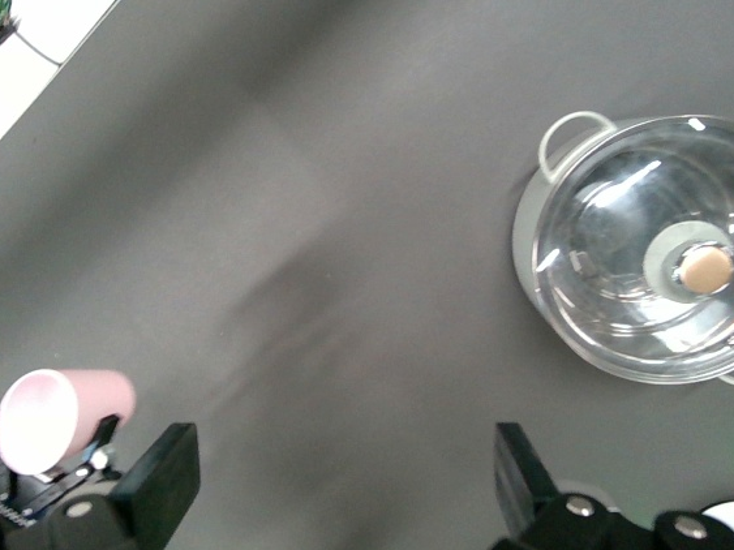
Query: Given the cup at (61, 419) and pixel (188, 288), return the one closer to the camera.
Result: The cup at (61, 419)
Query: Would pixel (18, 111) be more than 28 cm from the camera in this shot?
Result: Yes
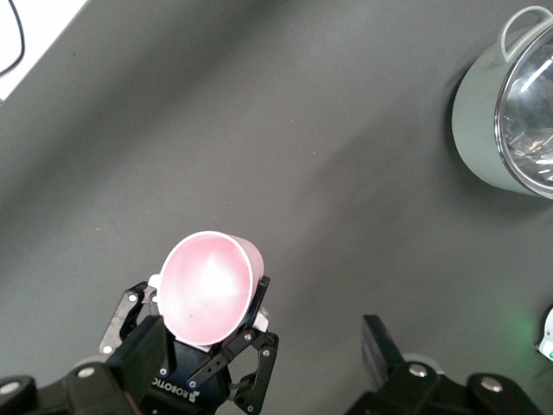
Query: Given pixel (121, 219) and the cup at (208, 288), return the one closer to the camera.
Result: The cup at (208, 288)
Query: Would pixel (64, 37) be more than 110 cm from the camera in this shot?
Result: No
